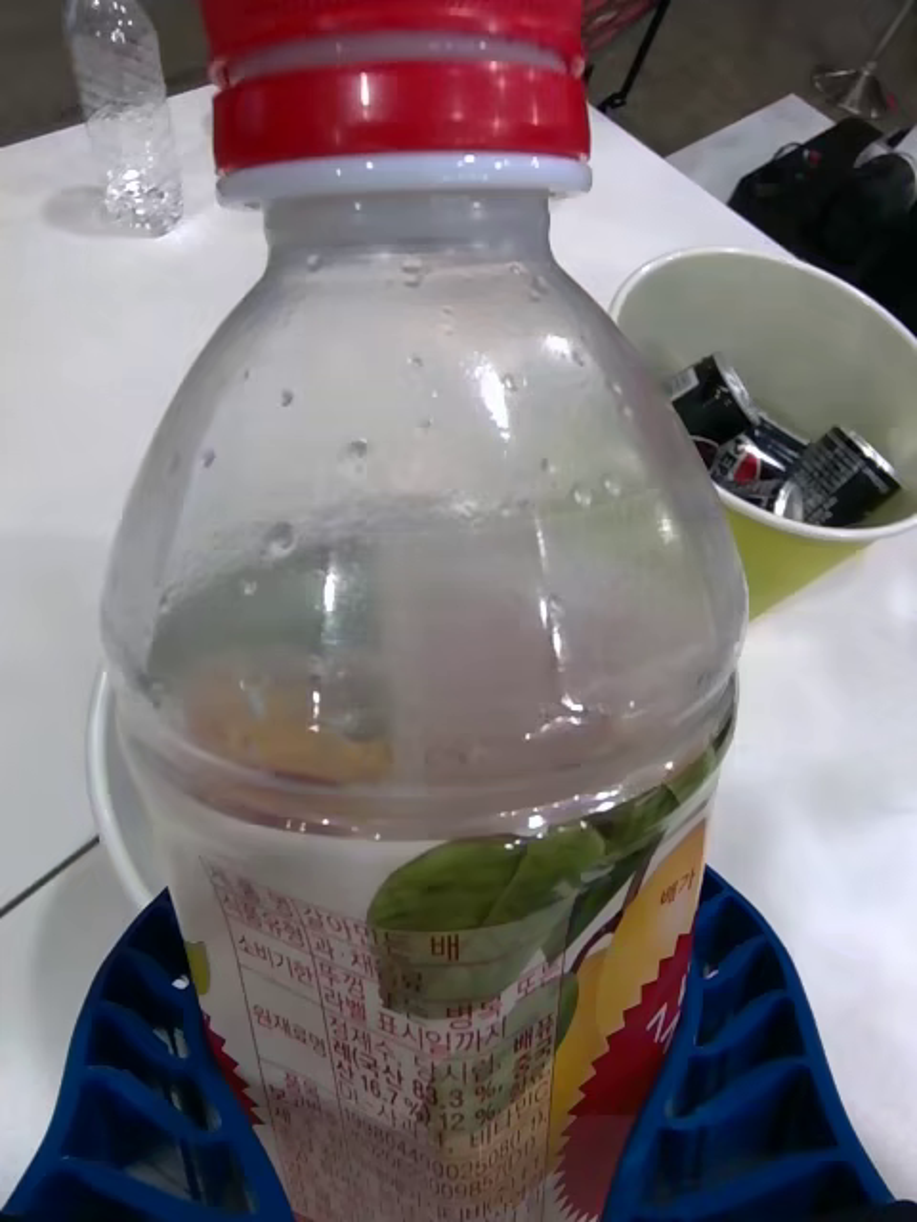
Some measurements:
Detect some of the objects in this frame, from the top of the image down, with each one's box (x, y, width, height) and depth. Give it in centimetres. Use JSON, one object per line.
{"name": "clear plastic water bottle", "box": [65, 0, 118, 235], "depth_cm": 57.7}
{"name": "yellow-green bucket", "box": [611, 248, 306, 369], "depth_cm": 47.9}
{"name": "black can", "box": [665, 353, 93, 117], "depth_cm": 44.5}
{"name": "black can", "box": [753, 414, 57, 58], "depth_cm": 46.5}
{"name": "black can", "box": [793, 428, 109, 101], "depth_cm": 40.8}
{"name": "black can", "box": [711, 430, 76, 55], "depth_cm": 45.0}
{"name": "black can", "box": [718, 477, 86, 44], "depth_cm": 41.4}

